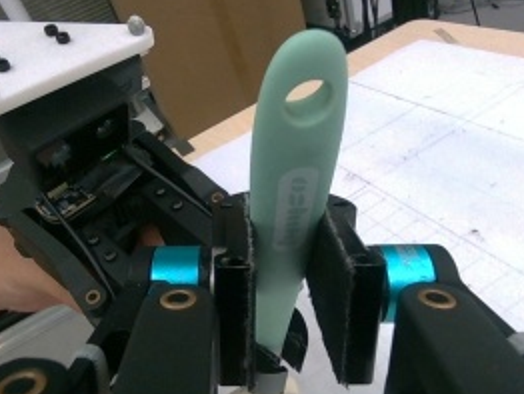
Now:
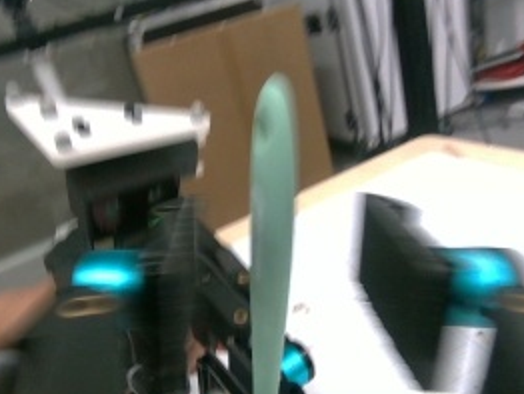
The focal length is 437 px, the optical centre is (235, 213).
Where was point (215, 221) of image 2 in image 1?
[193, 122]
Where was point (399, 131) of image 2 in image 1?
[384, 15]
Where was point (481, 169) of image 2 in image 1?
[476, 54]
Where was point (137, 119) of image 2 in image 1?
moved
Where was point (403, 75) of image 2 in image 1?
out of view
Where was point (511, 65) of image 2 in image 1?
out of view
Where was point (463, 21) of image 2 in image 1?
out of view
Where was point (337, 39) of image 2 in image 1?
out of view
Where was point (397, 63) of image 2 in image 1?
out of view
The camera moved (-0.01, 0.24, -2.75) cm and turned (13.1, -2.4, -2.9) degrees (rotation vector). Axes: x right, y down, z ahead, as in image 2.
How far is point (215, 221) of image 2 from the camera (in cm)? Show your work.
Match in image 1: (193, 122)
Lens distortion: small
With the camera's turn undone = (193, 122) rotated by (-13.1, 2.4, 2.9) degrees = (214, 222)
Parallax in x = 214 - 215 = -1 px, too small to triangulate
Depth ~ 199.5 cm
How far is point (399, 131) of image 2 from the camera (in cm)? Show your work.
Match in image 1: (384, 15)
Lens distortion: small
With the camera's turn undone = (384, 15) rotated by (-13.1, 2.4, 2.9) degrees = (400, 131)
Parallax in x = 400 - 399 = 1 px, too small to triangulate
Depth ~ 156.2 cm
